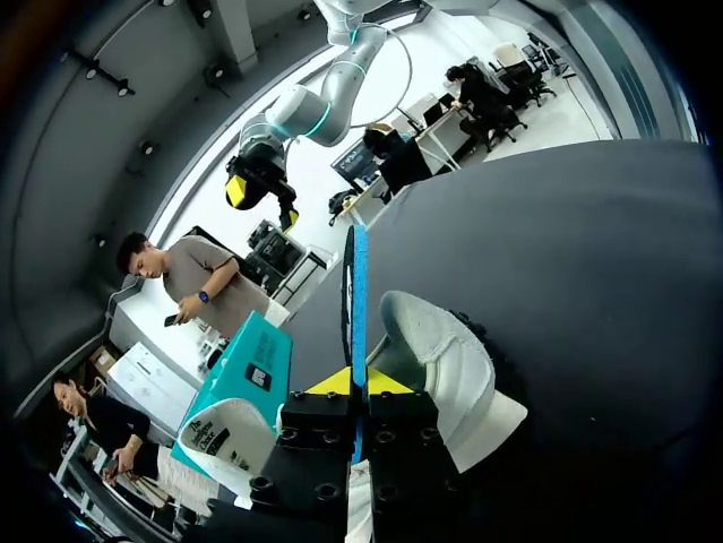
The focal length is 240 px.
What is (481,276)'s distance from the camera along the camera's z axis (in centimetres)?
25.0

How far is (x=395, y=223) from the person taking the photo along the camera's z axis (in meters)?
0.662

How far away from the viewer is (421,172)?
2039mm

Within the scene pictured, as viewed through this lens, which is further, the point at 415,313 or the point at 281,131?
the point at 281,131

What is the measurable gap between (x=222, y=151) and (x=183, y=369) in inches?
116.99

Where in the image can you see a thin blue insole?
(356, 296)

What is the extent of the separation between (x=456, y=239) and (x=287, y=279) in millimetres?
2332

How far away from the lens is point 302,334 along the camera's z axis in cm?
60.7

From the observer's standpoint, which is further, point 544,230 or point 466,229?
point 466,229

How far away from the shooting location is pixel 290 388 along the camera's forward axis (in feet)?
1.388

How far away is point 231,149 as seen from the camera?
8.335ft

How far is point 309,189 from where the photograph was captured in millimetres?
2912

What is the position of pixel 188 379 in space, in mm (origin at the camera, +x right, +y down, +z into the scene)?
(-2363, 1457, 2381)

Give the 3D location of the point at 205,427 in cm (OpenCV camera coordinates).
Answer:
(-9.3, 9.2, 9.7)

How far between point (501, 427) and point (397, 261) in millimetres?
381

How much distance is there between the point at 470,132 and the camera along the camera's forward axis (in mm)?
2652

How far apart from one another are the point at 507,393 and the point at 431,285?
0.196 meters

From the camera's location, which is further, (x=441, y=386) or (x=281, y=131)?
(x=281, y=131)
